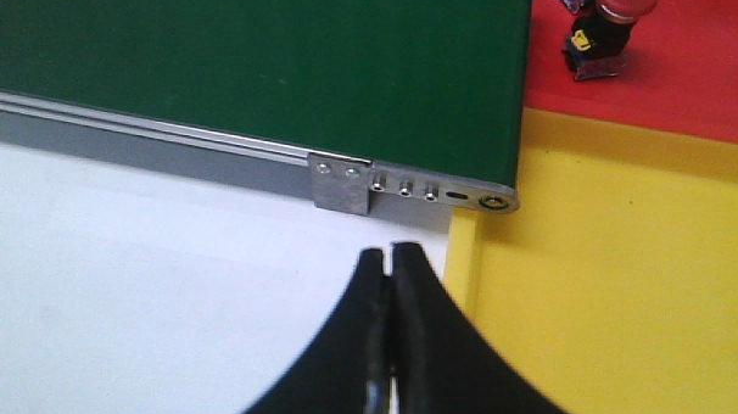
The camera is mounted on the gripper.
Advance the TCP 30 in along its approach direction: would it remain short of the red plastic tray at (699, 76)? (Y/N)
N
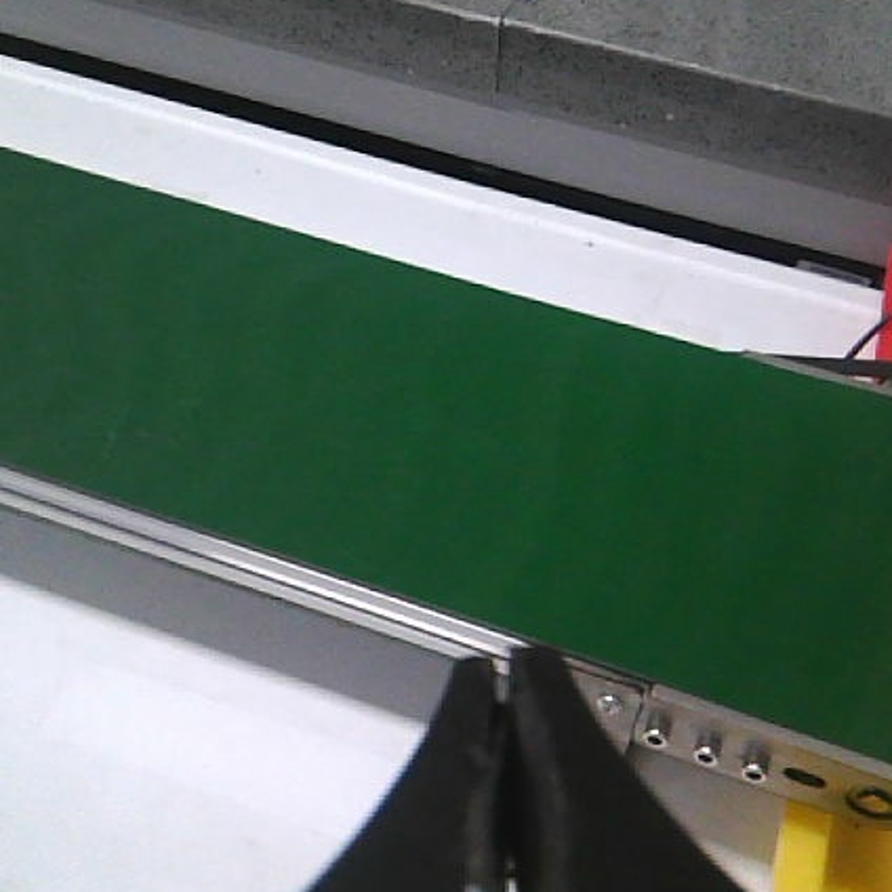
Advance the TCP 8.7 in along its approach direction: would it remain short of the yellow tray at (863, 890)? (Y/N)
N
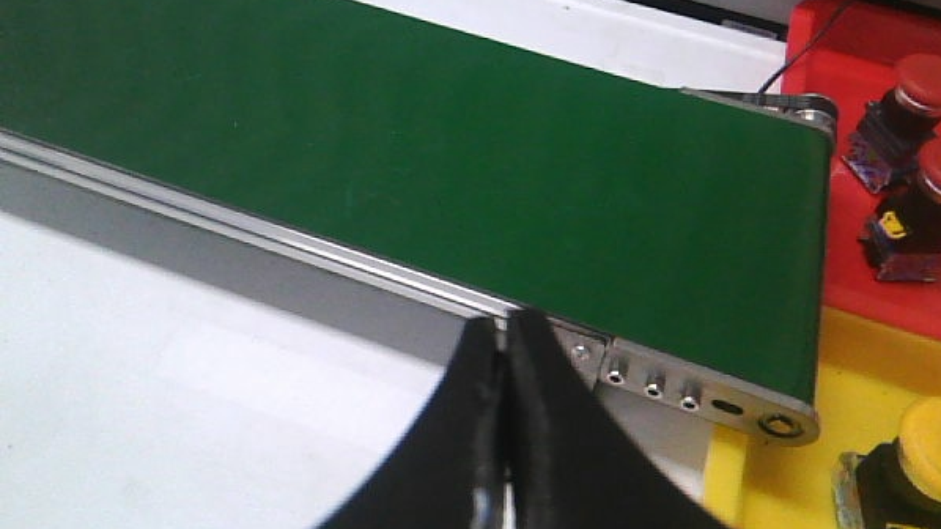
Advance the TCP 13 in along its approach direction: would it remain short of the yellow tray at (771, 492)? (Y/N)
N
